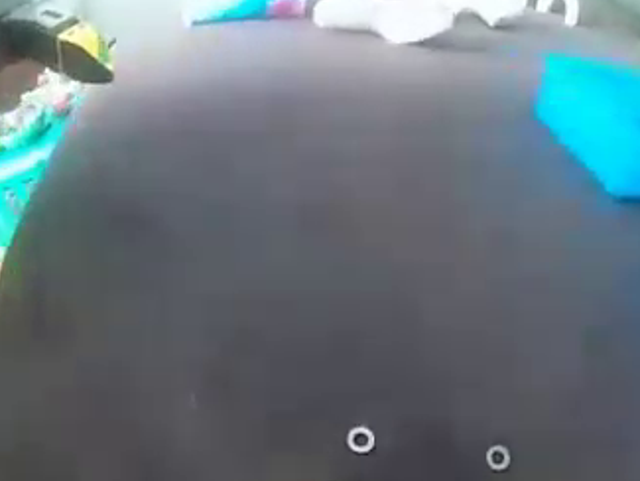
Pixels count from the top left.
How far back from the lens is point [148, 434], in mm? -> ~140 mm
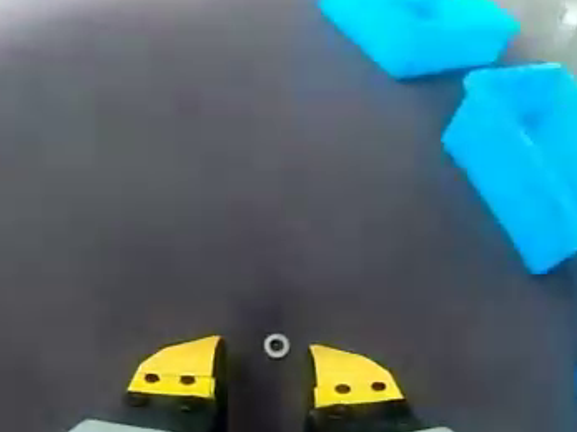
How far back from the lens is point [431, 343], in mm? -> ~145 mm
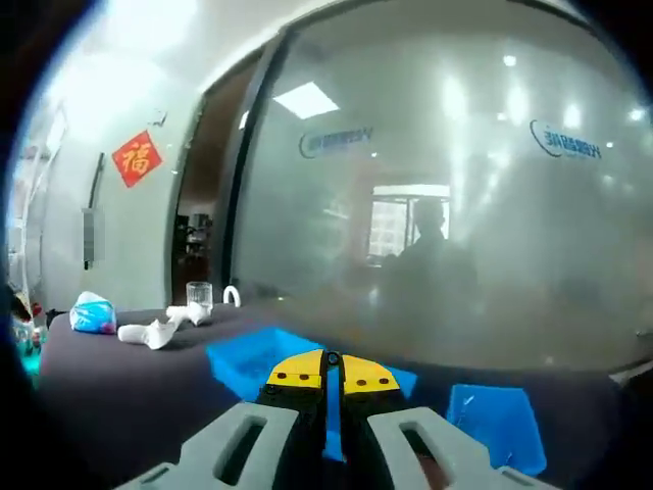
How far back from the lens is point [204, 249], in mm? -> ~1261 mm
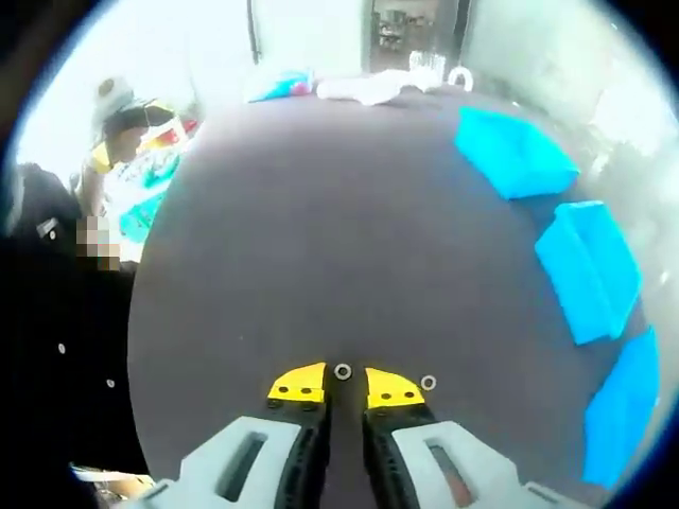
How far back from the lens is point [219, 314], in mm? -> ~135 mm
